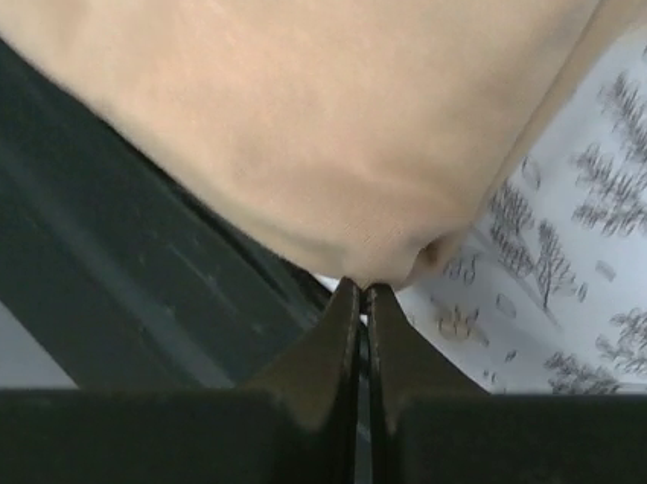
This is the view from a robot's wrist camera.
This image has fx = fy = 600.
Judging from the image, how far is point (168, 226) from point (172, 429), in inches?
~7.2 in
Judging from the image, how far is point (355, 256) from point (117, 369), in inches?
~6.0 in
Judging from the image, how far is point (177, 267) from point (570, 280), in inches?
~5.2 in
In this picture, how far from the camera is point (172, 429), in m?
~0.034 m
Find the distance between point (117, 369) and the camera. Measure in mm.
~253 mm
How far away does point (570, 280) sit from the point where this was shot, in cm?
~14.3 cm
